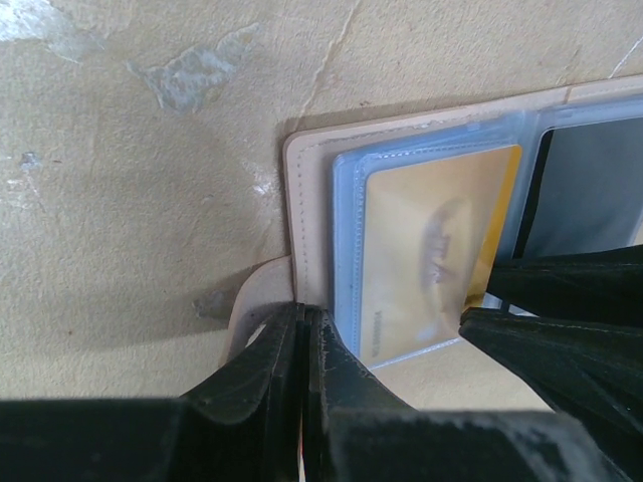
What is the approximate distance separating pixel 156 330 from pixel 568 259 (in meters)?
0.144

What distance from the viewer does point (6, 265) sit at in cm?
10.9

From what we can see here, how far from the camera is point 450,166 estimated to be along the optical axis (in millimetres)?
141

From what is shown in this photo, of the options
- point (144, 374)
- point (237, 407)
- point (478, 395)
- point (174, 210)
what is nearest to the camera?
point (237, 407)

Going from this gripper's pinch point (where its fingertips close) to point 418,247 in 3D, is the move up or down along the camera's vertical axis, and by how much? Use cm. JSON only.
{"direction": "up", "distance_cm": 2.3}

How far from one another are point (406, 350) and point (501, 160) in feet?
0.277

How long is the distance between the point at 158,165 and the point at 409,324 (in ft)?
0.363

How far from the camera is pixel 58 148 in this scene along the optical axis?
0.100m

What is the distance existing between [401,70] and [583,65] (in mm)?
72

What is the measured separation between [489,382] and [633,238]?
0.104 meters

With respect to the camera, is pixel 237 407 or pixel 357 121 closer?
pixel 237 407

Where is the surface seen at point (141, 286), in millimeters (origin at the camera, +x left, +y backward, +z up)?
(53, -127, -13)

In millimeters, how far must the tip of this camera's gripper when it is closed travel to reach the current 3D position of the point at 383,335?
39

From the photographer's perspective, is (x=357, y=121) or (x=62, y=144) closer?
(x=62, y=144)

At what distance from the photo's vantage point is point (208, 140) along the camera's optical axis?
4.41 inches

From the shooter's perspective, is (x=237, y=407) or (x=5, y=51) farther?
(x=5, y=51)

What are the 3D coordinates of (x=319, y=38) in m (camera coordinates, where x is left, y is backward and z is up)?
(0.000, -0.109, 0.051)

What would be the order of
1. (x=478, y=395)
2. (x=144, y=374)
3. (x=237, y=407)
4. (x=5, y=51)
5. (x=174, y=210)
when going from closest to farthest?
(x=237, y=407) → (x=5, y=51) → (x=174, y=210) → (x=144, y=374) → (x=478, y=395)

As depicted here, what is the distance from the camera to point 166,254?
125 mm

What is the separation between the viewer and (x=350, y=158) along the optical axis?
128mm

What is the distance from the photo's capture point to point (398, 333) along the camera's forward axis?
172 millimetres

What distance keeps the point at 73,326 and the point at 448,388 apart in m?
0.178

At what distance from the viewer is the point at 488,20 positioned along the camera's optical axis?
12.4 cm

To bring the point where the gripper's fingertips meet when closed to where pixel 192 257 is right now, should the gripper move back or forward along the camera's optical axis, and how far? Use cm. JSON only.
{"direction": "back", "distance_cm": 2.0}

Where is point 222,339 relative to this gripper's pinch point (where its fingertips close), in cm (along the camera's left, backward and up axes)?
(2.9, -0.1, -0.9)

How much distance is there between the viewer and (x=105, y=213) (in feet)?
0.368

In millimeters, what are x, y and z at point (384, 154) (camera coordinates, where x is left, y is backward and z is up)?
(-19, -132, 26)
